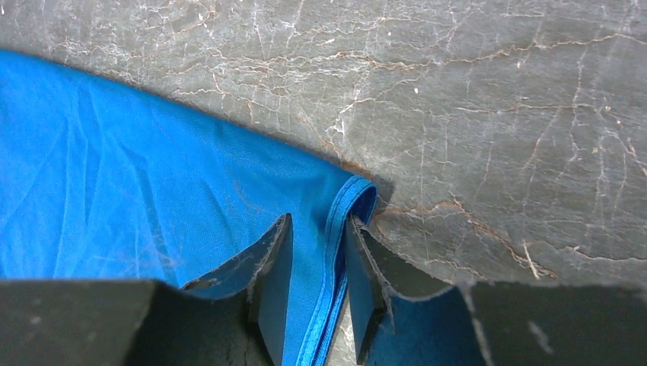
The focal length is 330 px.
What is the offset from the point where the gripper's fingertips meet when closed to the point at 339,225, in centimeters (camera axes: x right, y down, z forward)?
(1.0, 0.2, 0.2)

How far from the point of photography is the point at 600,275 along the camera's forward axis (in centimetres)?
11.8

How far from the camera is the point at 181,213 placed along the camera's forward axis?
0.700 ft

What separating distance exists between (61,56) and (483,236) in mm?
340

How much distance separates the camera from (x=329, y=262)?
162 millimetres

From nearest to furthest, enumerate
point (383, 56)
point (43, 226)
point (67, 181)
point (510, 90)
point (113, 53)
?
point (510, 90) → point (383, 56) → point (113, 53) → point (67, 181) → point (43, 226)

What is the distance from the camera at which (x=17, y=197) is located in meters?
0.313

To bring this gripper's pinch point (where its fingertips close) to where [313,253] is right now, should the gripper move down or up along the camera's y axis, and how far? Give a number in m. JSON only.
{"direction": "down", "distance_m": 0.019}

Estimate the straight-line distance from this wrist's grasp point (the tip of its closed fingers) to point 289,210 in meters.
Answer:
0.032

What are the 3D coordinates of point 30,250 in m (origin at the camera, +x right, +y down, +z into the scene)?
(-0.274, 0.062, 0.307)

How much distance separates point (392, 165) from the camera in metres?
0.150

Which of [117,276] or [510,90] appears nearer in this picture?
[510,90]

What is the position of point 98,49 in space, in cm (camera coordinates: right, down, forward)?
(-16.9, -10.3, 24.8)

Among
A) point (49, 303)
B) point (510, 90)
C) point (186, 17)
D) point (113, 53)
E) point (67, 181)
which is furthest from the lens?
point (67, 181)

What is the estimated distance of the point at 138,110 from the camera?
0.219 metres

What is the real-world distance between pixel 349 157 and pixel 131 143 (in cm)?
16.3

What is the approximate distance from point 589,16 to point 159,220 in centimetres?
24.6

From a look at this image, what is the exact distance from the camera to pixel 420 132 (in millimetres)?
144

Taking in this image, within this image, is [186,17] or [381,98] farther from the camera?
[186,17]

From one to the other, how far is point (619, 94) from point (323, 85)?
0.116 metres

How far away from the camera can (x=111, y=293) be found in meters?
0.034

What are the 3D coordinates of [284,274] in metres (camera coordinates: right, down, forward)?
(-0.012, 0.030, 0.109)

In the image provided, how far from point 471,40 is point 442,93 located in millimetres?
23

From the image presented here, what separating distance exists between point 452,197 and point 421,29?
74 millimetres

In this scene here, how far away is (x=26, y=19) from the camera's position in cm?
29.5

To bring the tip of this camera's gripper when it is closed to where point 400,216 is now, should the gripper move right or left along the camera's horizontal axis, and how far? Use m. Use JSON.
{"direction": "right", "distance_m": 0.037}

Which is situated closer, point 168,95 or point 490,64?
point 490,64
